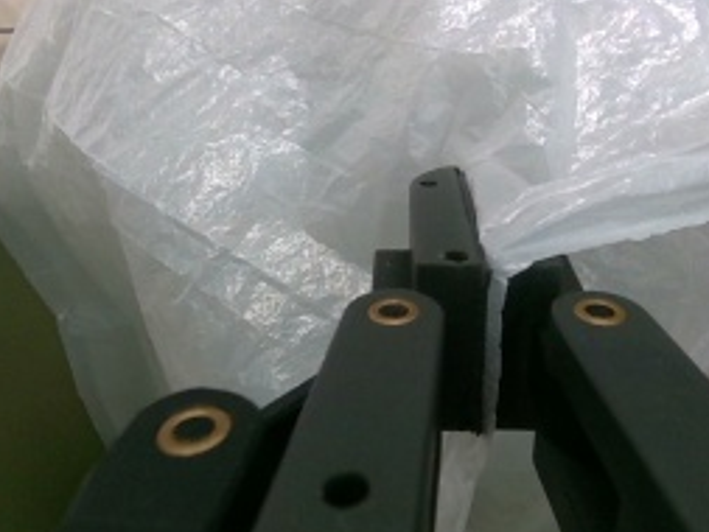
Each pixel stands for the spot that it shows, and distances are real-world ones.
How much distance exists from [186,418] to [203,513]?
0.039 feet

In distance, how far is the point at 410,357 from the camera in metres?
0.068

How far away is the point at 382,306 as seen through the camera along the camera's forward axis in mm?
78

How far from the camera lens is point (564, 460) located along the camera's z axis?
2.87 inches

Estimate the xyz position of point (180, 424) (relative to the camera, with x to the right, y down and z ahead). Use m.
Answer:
(-0.017, 0.015, 0.062)

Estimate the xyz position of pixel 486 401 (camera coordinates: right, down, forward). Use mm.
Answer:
(20, 20, 90)

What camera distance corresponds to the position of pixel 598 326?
71 mm

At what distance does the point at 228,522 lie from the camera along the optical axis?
0.055 m

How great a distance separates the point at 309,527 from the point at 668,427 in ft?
0.111

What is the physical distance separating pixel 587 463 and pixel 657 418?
0.015m

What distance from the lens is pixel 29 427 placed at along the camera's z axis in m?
0.212

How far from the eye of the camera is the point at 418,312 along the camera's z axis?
0.247 ft

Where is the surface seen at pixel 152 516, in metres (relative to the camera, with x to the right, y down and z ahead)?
(-0.016, 0.020, 0.052)

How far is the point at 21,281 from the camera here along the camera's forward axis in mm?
209

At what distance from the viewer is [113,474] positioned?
5.6cm
